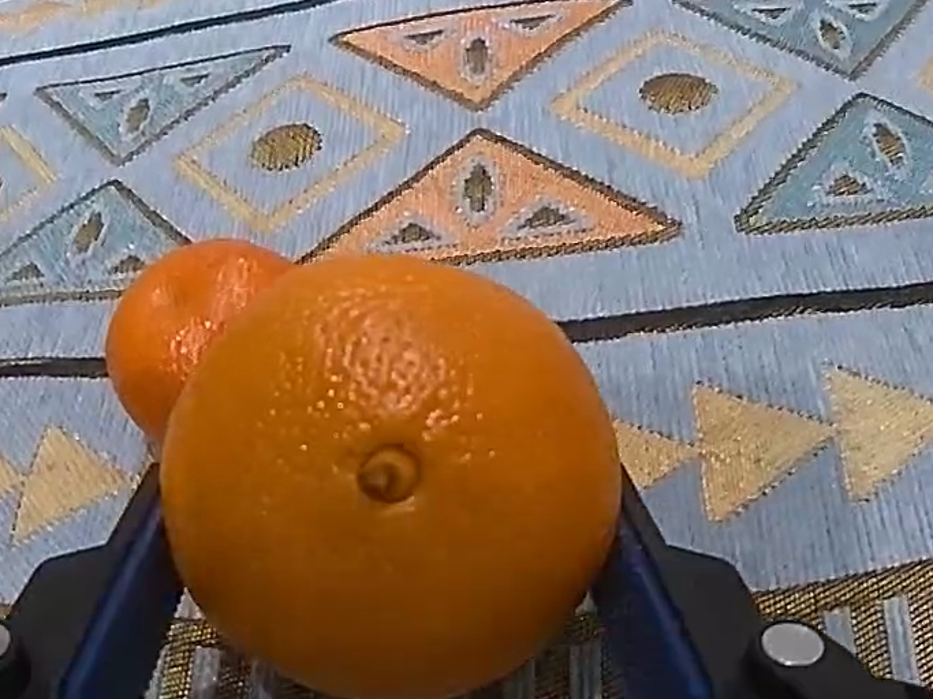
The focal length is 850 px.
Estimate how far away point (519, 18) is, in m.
0.228
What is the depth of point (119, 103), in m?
0.244
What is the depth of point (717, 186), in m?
0.176
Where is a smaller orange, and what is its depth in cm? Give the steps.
Pixel: (164, 321)
Edge pixels: (119, 398), (237, 241)
Size in pixels = √((237 − 119)² + (398 − 241)²) = 196 px
Physical size ≈ 3.7 cm
Depth = focal length × physical size / size in pixels = 850 × 3.7 / 196 = 16.0 cm
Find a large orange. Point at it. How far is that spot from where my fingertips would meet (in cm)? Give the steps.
Where the fingertips would meet: at (389, 503), depth ≈ 12.9 cm
Large orange: at (392, 468), depth ≈ 9.2 cm
Forward = object depth − fingertip depth = 9.2 − 12.9 = -3.7 cm
Right of the fingertips ≈ 0.0 cm
Down from the fingertips ≈ -1.4 cm
Distance = √(forward² + right² + down²) = √((-3.7)² + 0.0² + (-1.4)²) = 4.0 cm
